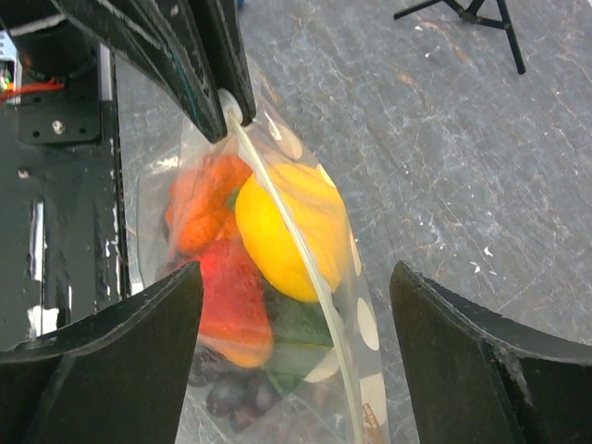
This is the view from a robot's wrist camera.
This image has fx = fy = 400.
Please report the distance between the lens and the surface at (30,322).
Maybe 12.4 in.
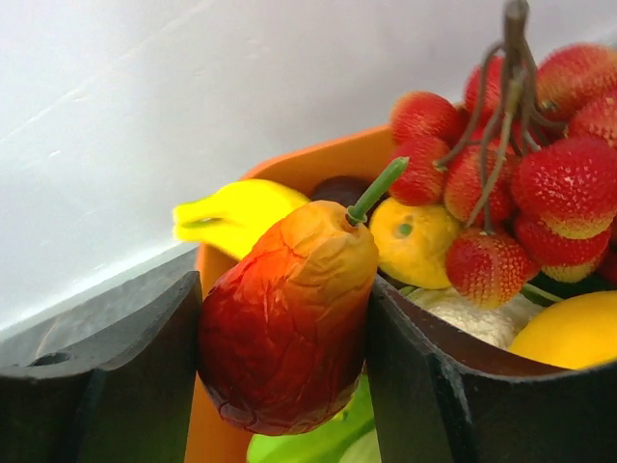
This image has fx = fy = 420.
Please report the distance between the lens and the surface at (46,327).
Maybe 23.6 in.
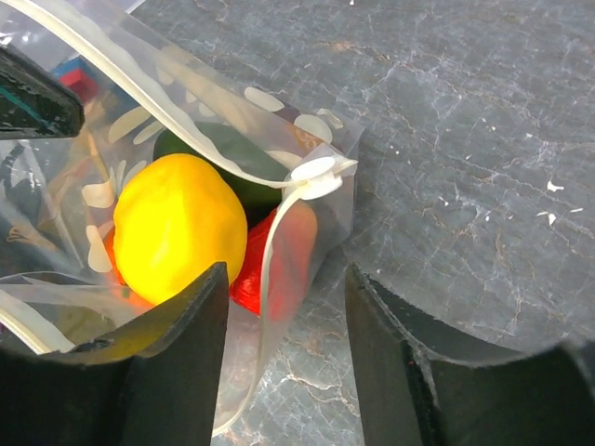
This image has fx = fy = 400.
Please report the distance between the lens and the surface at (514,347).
Maybe 10.6 in.
